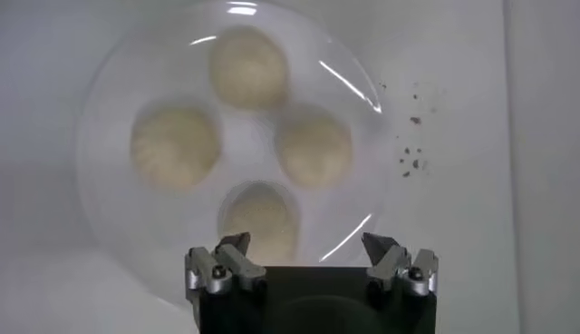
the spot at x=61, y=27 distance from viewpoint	0.285 m
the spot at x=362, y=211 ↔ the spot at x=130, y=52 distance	0.288 m
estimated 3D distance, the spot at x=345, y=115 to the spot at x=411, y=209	0.140 m
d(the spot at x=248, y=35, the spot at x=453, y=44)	0.270 m
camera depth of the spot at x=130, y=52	0.275 m
